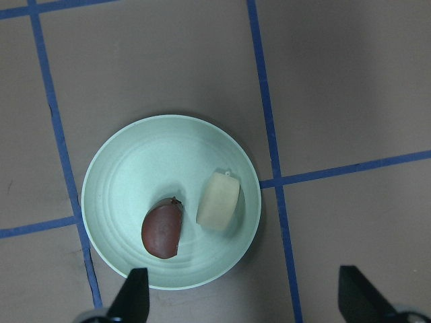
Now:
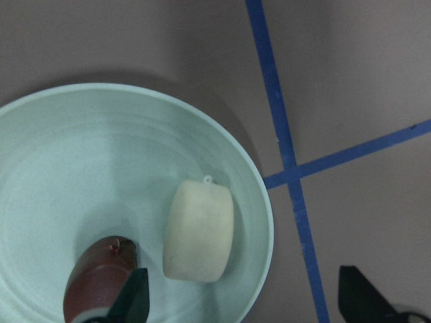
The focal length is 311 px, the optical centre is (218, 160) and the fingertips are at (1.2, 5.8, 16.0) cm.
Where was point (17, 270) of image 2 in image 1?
[117, 210]
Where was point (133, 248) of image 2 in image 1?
[181, 206]
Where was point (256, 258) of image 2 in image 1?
[250, 225]
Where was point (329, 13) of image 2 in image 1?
[307, 92]
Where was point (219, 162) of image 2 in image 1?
[236, 166]
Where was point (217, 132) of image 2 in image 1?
[236, 148]
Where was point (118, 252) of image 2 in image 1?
[174, 203]
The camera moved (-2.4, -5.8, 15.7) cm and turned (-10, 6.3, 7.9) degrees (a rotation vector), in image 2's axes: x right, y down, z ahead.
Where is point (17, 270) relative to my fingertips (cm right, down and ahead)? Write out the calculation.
In image 1: (117, 210)
Lens distortion: small
With the camera's turn undone = (117, 210) rotated by (10, -6.3, -7.9) degrees = (84, 172)
Shift in y = 172 - 270 = -98 px
Pixels from centre = 172 - 160 = 12 px
Depth = (focal length * move down - pixels from centre * move ahead) / shift = (311 * (-5.8) - 12 * 15.7) / (-98) = (-1803.8 - 188.4) / (-98) = -1992.2 / (-98) = 20.3 cm
Right of the camera = (x - centre x) * depth / focal length = (17 - 218) * 20.3 / 311 = -13.1 cm
Down from the camera = (y - centre y) * depth / focal length = (270 - 160) * 20.3 / 311 = 7.2 cm
From the fingertips = (right, down, depth) - fingertips = (-13.1, 7.2, 20.3) - (1.2, 5.8, 16.0) = (-14.3, 1.4, 4.3) cm
Is that point where the fingertips would close? no
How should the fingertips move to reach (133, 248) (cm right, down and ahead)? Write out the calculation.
In image 1: (181, 206)
Lens distortion: small
With the camera's turn undone = (181, 206) rotated by (10, -6.3, -7.9) degrees = (149, 159)
Shift in y = 159 - 248 = -89 px
Pixels from centre = 159 - 160 = -1 px
Depth = (focal length * move down - pixels from centre * move ahead) / shift = (311 * (-5.8) - (-1) * 15.7) / (-89) = (-1803.8 - (-15.7)) / (-89) = -1788.1 / (-89) = 20.1 cm
Right of the camera = (x - centre x) * depth / focal length = (133 - 218) * 20.1 / 311 = -5.5 cm
Down from the camera = (y - centre y) * depth / focal length = (248 - 160) * 20.1 / 311 = 5.7 cm
From the fingertips = (right, down, depth) - fingertips = (-5.5, 5.7, 20.1) - (1.2, 5.8, 16.0) = (-6.7, -0.1, 4.1) cm
Is that point where the fingertips would close? no
